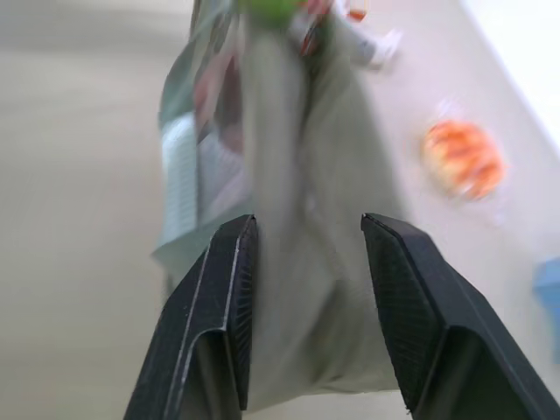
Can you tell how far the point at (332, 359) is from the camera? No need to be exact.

Approximately 0.10 metres.

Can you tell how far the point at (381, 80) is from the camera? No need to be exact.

Approximately 0.45 metres.

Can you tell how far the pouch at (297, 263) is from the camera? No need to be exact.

Approximately 0.10 metres.

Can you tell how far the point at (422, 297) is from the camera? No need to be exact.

Approximately 0.06 metres.

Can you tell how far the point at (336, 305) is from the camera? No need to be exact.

Approximately 0.10 metres.

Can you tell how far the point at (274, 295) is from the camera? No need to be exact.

Approximately 0.09 metres.

